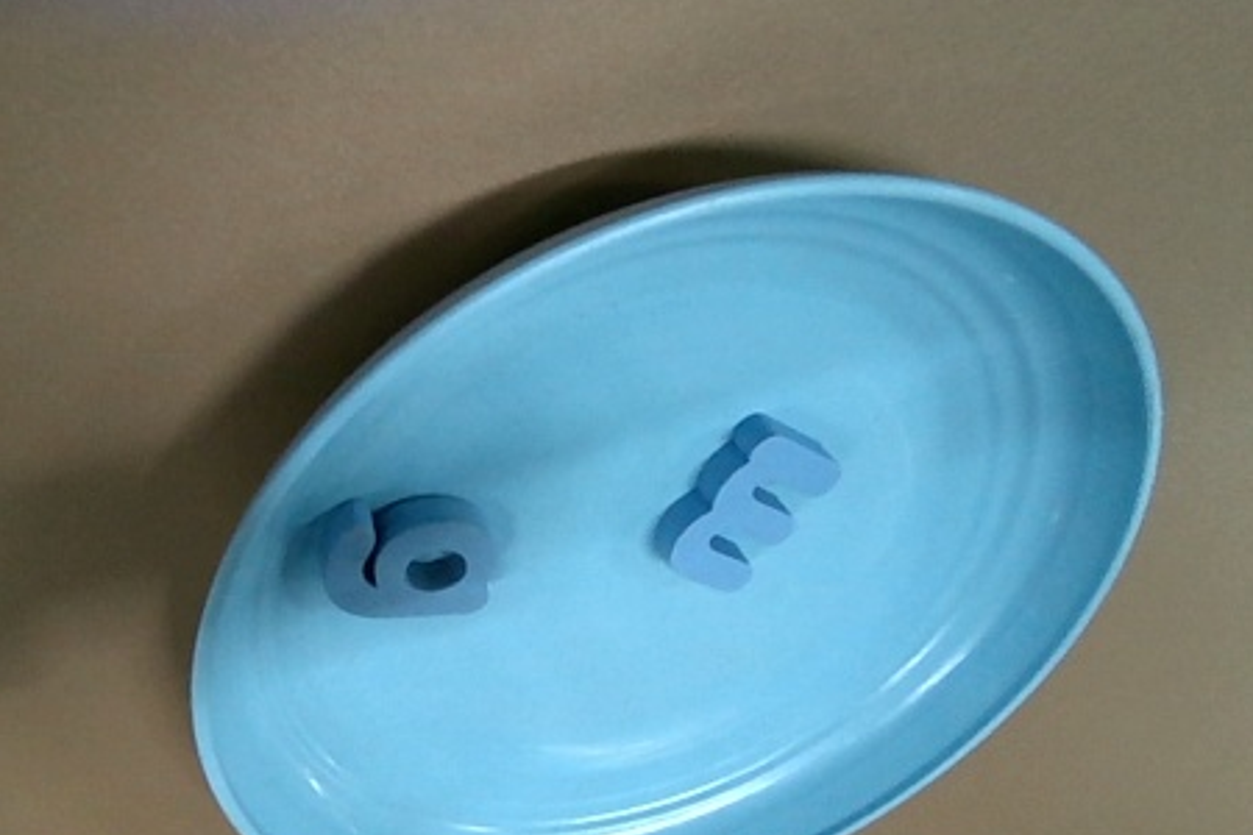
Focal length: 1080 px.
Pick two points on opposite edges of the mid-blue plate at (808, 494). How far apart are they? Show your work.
Actual span ≈ 18.5 cm
Opposite edges: (198, 751), (1151, 350)
Span in pixels = √((1151 - 198)² + (751 - 350)²) = 1034 px
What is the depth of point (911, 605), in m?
0.250
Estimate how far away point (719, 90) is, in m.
0.169
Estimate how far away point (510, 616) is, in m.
0.223
